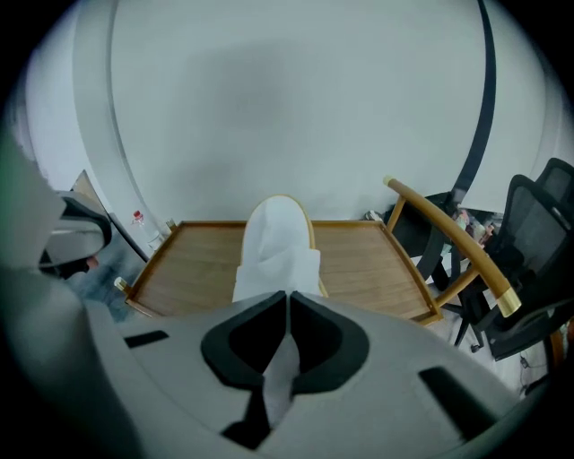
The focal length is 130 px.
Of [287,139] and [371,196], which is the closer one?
[287,139]

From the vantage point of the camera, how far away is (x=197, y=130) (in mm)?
351

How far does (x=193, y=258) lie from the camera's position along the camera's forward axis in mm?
289

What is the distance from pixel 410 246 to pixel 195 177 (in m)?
0.942

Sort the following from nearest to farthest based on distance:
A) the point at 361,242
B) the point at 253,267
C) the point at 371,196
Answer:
the point at 253,267, the point at 361,242, the point at 371,196

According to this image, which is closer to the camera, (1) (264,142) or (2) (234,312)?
(2) (234,312)

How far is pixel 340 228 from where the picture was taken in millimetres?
365

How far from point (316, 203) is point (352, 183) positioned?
6.88 inches

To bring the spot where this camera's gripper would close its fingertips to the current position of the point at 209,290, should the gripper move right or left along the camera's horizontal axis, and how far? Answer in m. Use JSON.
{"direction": "left", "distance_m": 0.152}

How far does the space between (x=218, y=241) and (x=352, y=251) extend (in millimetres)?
341

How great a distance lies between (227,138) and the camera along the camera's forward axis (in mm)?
383

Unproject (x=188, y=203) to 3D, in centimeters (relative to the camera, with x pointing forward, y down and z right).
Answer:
(51.9, -10.3, -44.9)

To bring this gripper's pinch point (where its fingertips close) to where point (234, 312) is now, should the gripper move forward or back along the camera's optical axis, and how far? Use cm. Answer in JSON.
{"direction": "back", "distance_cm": 3.5}

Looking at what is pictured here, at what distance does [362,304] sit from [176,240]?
1.634 ft

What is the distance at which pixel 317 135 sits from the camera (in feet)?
1.285

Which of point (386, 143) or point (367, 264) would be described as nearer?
point (367, 264)

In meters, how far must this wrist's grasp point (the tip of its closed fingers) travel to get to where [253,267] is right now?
0.038

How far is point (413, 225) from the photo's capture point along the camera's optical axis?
0.450 metres

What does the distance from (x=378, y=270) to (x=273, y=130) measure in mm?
490

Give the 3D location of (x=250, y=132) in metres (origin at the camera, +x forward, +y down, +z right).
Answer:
(0.378, -0.305, -0.124)

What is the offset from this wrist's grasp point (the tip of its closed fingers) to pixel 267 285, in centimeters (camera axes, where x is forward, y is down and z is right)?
(1.1, 0.2, -1.3)

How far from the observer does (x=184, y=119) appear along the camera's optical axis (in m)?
0.318

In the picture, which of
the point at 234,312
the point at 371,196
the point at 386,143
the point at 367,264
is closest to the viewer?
the point at 234,312

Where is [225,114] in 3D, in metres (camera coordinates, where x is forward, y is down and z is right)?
(0.331, -0.355, -0.201)

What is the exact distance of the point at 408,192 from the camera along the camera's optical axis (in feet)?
0.845

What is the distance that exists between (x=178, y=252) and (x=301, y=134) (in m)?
0.512

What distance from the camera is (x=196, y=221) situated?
386 millimetres
